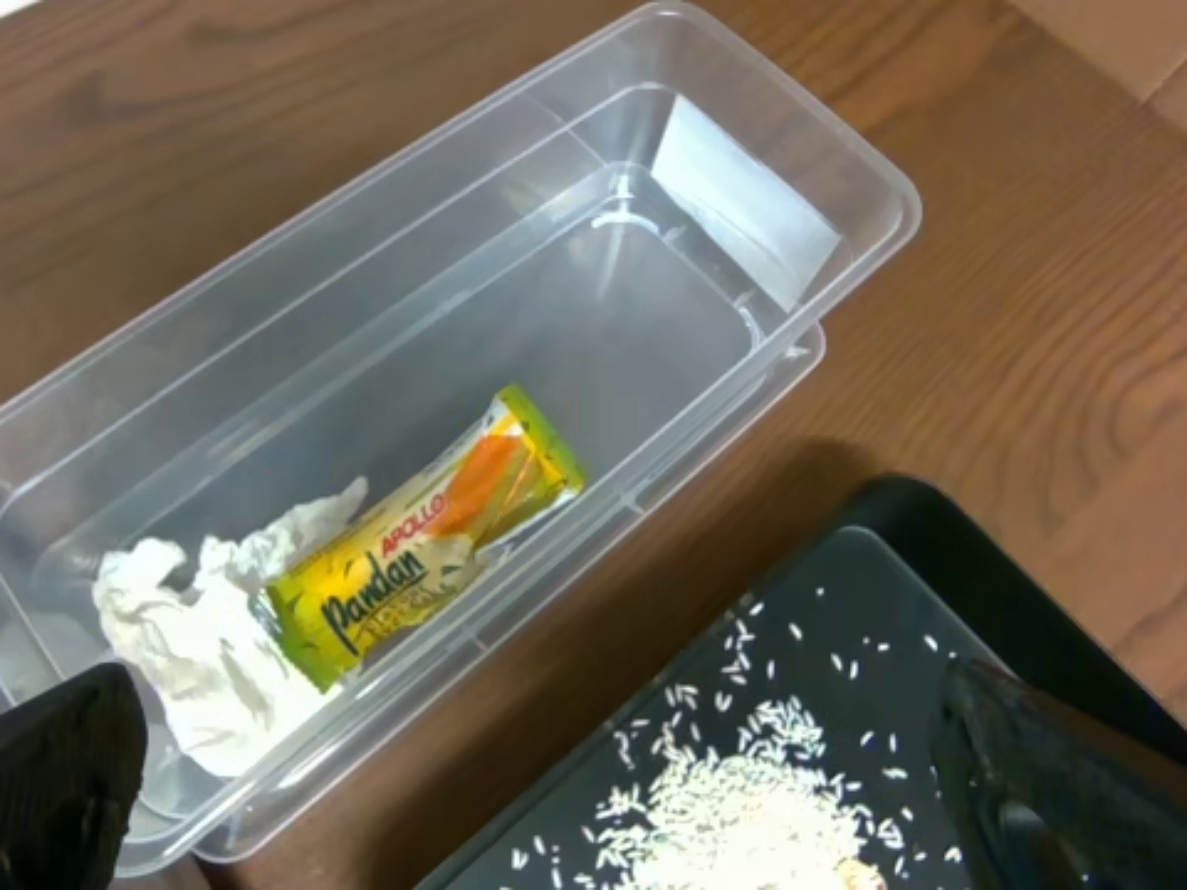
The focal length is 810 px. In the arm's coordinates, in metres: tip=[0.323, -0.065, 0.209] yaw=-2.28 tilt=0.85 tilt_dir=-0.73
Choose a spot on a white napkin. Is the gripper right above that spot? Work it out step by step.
White napkin: pixel (196, 629)
Where the gripper would land: (506, 782)
Error right in the image ≈ -0.107 m
Error up in the image ≈ 0.046 m
Image right, in the arm's axes = (cos(yaw), sin(yaw)) = (cos(-2.28), sin(-2.28)) = (-0.651, -0.759)
Image up, in the arm's axes = (-sin(yaw), cos(yaw)) = (0.759, -0.651)
Move = error right · image right + error up · image up = -0.107 · (-0.651, -0.759) + 0.046 · (0.759, -0.651) = (0.105, 0.051) m
Target = tip + move = (0.323, -0.065) + (0.105, 0.051) = (0.428, -0.014) m
Distance to move = √(0.105² + 0.051²) = 0.117 m
Lined up (within 0.02 m)? 0.117 ≥ 0.02, so no
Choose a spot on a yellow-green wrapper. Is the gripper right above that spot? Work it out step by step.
Yellow-green wrapper: pixel (433, 557)
Where the gripper would land: (506, 782)
Error right in the image ≈ -0.029 m
Error up in the image ≈ 0.079 m
Image right, in the arm's axes = (cos(yaw), sin(yaw)) = (cos(-2.28), sin(-2.28)) = (-0.651, -0.759)
Image up, in the arm's axes = (-sin(yaw), cos(yaw)) = (0.759, -0.651)
Move = error right · image right + error up · image up = -0.029 · (-0.651, -0.759) + 0.079 · (0.759, -0.651) = (0.079, -0.029) m
Target = tip + move = (0.323, -0.065) + (0.079, -0.029) = (0.402, -0.094) m
Distance to move = √(0.079² + (-0.029)²) = 0.084 m
Lined up (within 0.02 m)? 0.084 ≥ 0.02, so no
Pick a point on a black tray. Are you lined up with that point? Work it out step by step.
Black tray: pixel (975, 621)
Where the gripper would land: (506, 782)
Error right in the image ≈ 0.185 m
Error up in the image ≈ 0.060 m
Image right, in the arm's axes = (cos(yaw), sin(yaw)) = (cos(-2.28), sin(-2.28)) = (-0.651, -0.759)
Image up, in the arm's axes = (-sin(yaw), cos(yaw)) = (0.759, -0.651)
Move = error right · image right + error up · image up = 0.185 · (-0.651, -0.759) + 0.060 · (0.759, -0.651) = (-0.075, -0.179) m
Target = tip + move = (0.323, -0.065) + (-0.075, -0.179) = (0.248, -0.244) m
Distance to move = √((-0.075)² + (-0.179)²) = 0.194 m
Lined up (within 0.02 m)? 0.194 ≥ 0.02, so no
